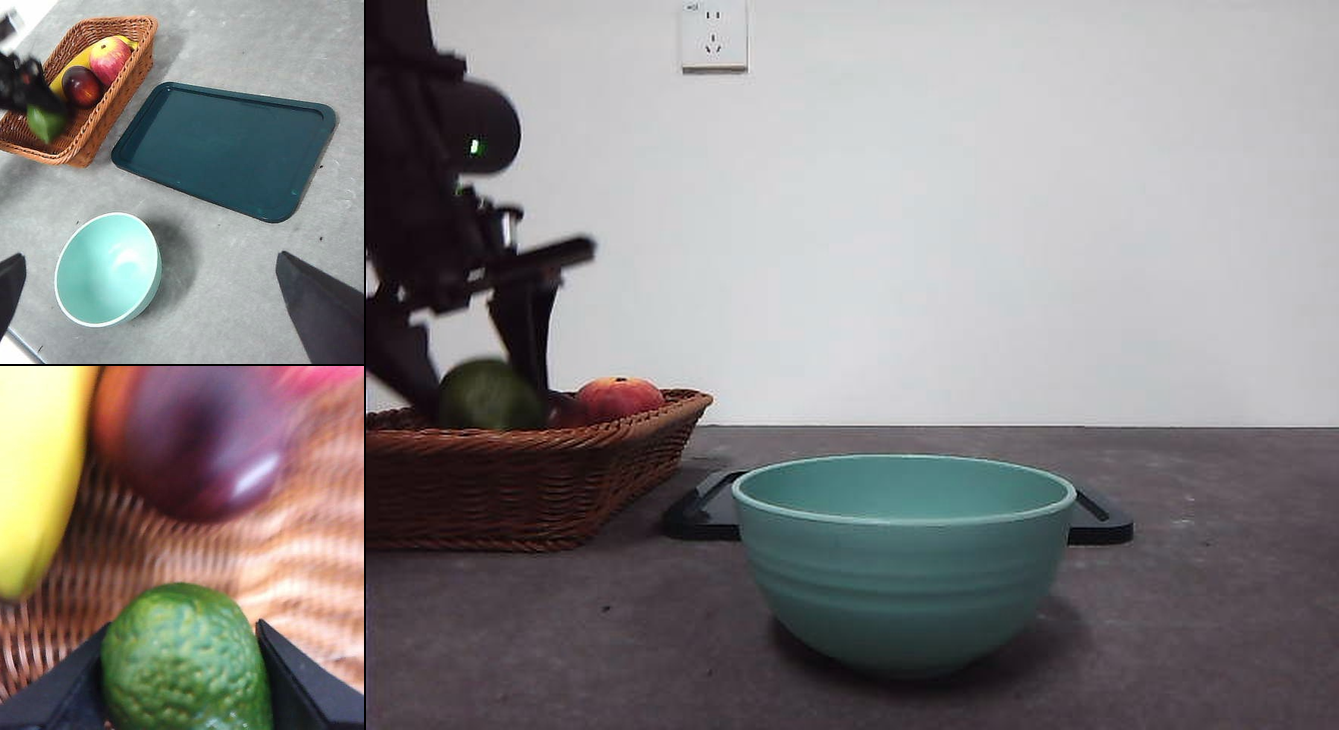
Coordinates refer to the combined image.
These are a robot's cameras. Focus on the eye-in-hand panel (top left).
if the hand moves 7.1 inches straight ahead, does it still fall short of the basket @ (95, 113)
Yes or no?

yes

gripper pushed 6 inches where it points... still short of the dark teal tray @ (224, 148)? Yes or no?

yes

how far forward must the claw go to be level with the teal bowl @ (106, 268)
I need it in inches. Roughly is fine.

9

